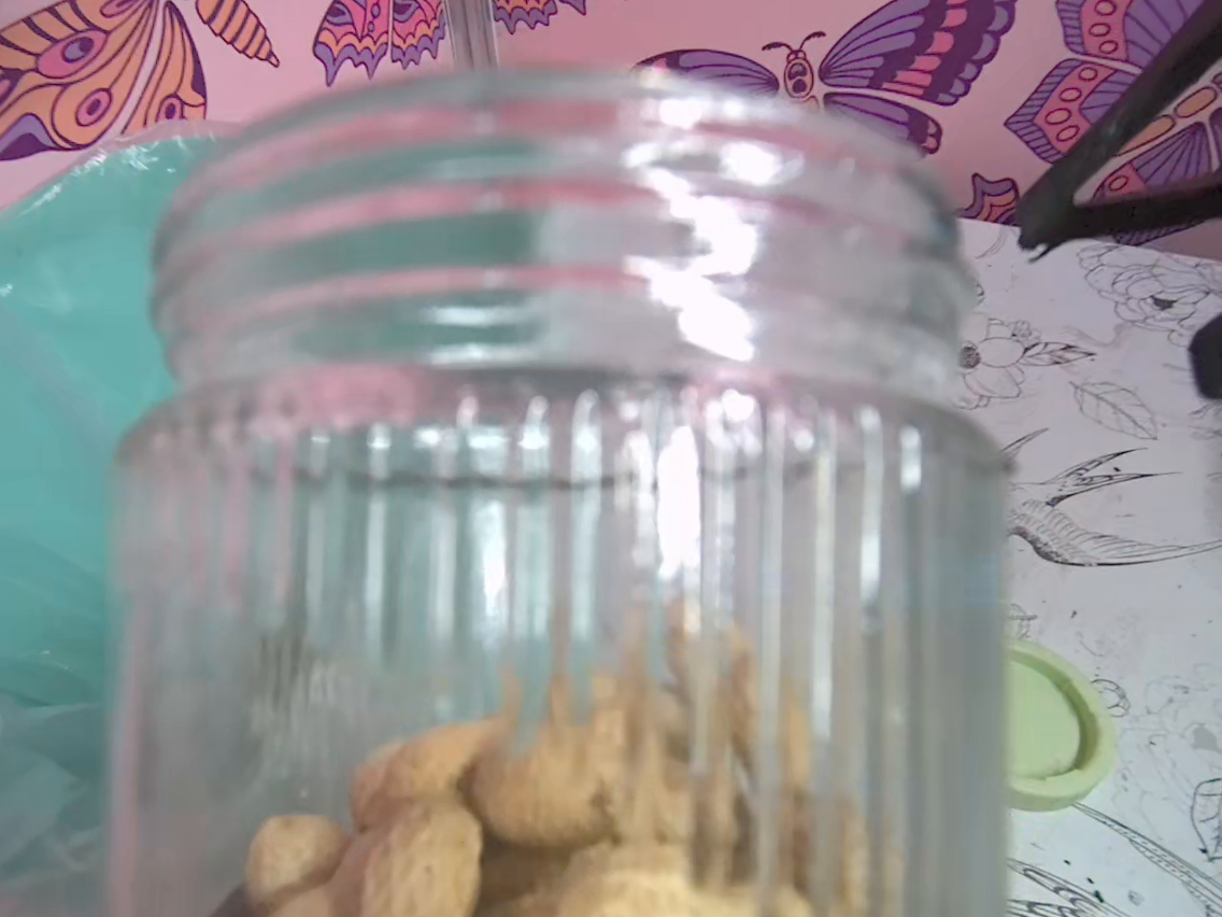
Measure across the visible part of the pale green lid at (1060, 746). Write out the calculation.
Actual size: about 7.1 cm
Endpoints: (1060, 657), (1060, 807)
Apparent size = 807 - 657 = 150 px
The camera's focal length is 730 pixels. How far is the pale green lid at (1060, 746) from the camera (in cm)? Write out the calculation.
Depth = focal length * actual size / apparent size = 730 * 7.1 / 150 = 34.6 cm
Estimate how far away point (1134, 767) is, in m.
0.349
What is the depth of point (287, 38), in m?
0.575
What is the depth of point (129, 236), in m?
0.267
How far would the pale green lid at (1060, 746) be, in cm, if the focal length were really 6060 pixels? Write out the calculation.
Depth = focal length * actual size / apparent size = 6060 * 7.1 / 150 = 286.8 cm
